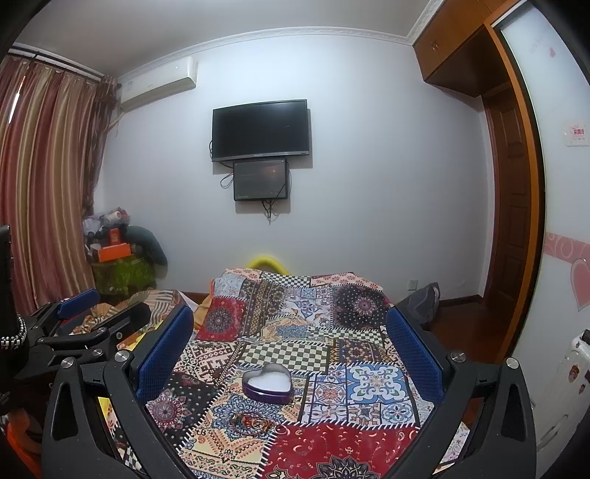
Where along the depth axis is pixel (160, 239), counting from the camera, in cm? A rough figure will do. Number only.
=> 178
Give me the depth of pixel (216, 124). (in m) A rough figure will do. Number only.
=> 1.50
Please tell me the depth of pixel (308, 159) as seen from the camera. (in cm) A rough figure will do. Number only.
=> 157
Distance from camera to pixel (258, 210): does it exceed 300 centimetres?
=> no
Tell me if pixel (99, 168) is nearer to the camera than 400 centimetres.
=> yes
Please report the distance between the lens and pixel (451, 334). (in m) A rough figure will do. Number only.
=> 1.33
